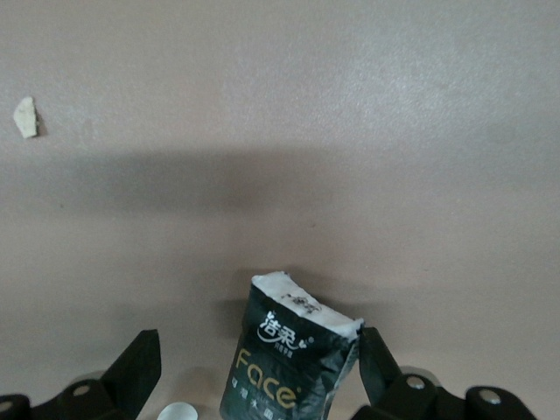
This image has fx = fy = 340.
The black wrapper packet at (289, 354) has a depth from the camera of thirteen centimetres.
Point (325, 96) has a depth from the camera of fifteen centimetres.
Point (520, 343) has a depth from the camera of seventeen centimetres.
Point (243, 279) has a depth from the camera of seventeen centimetres.
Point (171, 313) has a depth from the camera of eighteen centimetres.
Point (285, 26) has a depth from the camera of fourteen centimetres.
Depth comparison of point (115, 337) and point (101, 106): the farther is point (115, 337).
